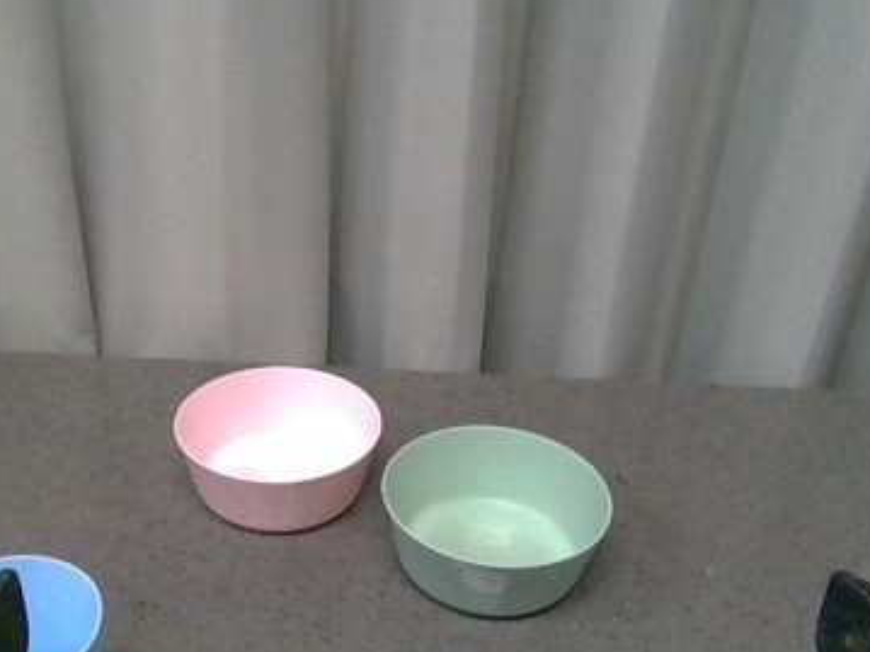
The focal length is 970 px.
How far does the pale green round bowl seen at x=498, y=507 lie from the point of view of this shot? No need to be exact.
55 centimetres from the camera.

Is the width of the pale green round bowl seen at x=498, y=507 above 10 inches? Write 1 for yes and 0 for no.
0

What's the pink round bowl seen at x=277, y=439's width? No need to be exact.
My estimate is 11 centimetres.

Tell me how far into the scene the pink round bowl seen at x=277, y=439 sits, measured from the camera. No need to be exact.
Depth: 61 centimetres.

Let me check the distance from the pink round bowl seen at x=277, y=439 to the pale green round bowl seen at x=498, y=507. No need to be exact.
Somewhere around 15 centimetres.

